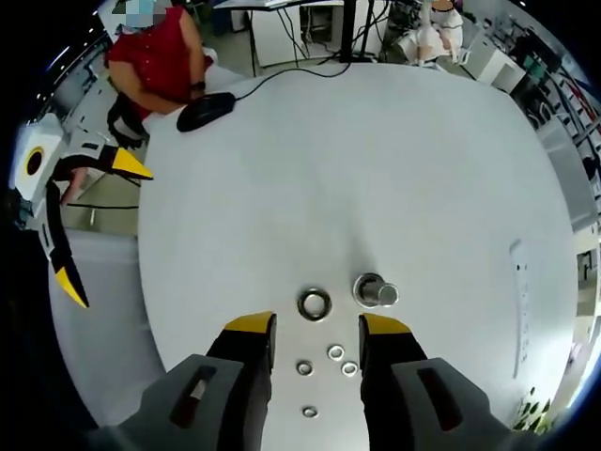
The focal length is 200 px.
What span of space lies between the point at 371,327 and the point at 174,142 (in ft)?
1.237

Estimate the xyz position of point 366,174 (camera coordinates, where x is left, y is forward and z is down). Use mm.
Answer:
(-74, 234, -69)

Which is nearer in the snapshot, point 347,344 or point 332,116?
point 347,344

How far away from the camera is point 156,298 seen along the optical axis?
0.678 feet

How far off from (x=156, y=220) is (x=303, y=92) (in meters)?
0.308

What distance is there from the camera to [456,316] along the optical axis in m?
0.186

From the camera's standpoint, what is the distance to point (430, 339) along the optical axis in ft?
0.599

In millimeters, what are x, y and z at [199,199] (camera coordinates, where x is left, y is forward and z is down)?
(144, 236, -40)

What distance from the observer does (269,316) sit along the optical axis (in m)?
0.096

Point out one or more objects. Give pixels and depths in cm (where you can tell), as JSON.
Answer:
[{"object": "large washer", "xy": [315, 303], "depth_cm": 20.1}, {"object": "red shirt", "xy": [154, 55]}, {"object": "large upright bolt", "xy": [376, 290], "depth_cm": 14.7}, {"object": "white table", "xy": [394, 160], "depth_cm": 23.8}]

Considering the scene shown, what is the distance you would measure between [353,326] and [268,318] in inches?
5.36

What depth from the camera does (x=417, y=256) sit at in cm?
20.8

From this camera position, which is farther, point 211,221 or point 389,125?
point 389,125

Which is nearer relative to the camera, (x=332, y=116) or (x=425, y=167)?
(x=425, y=167)

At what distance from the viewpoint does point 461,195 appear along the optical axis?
0.224m

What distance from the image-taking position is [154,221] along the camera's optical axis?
233 millimetres

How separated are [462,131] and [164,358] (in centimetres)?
62.1

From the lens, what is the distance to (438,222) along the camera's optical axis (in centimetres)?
21.6
